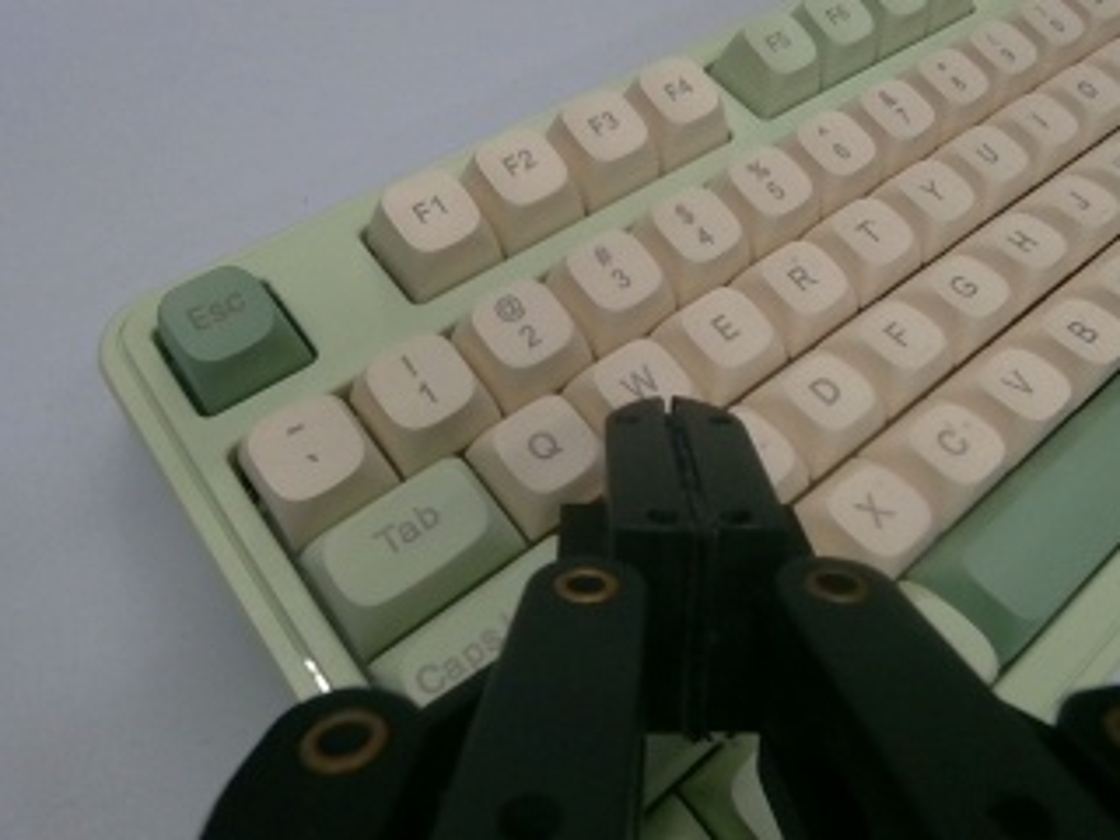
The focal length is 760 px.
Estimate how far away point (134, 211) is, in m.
0.178
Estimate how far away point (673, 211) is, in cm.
13.6
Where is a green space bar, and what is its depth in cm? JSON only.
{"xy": [1037, 533], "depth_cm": 11.4}
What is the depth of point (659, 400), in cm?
11.7
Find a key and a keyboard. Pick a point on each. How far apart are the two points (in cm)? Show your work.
Key: at (432, 537), depth ≈ 10.6 cm
Keyboard: at (929, 229), depth ≈ 14.5 cm
Gap in the image plane ≈ 10.2 cm
Depth gap = 14.5 - 10.6 = 3.9 cm
Total distance = √(gap in the image plane² + depth gap²) = √(10.2² + 3.9²) = 10.9 cm
